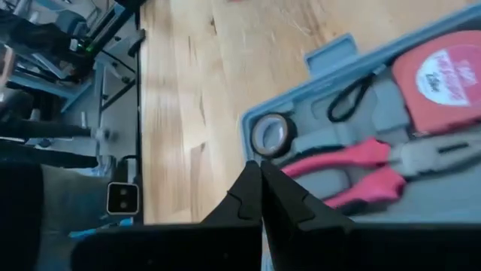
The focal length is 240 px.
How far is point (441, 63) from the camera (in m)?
0.153
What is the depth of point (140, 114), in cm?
42.0
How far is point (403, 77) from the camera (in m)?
0.166
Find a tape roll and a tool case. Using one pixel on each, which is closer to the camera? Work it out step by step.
Tape roll: pixel (274, 132), depth ≈ 22.6 cm
Tool case: pixel (441, 198), depth ≈ 14.7 cm
Depths: 14.7 < 22.6
Answer: tool case
